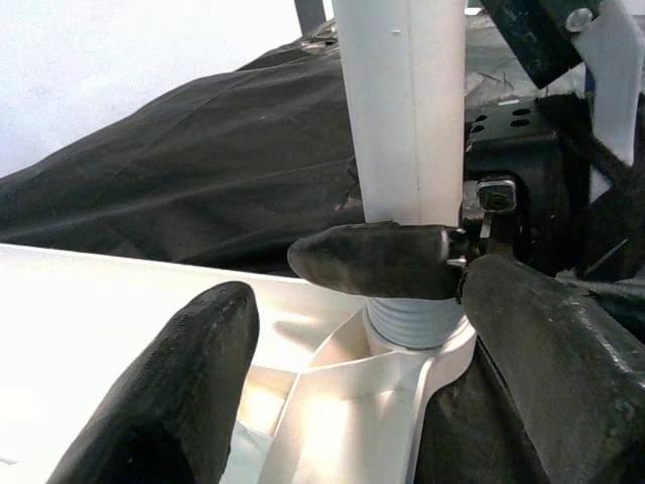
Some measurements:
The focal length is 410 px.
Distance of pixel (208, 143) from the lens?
I'd say 40.9 cm.
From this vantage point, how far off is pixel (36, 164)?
Pixel (36, 164) sits about 44.2 cm away.
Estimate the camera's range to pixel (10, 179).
I'd say 42.1 cm.
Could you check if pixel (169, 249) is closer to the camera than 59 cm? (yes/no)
Yes.
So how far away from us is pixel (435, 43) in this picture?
10.4 cm or so.
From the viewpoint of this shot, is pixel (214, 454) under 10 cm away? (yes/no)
Yes.
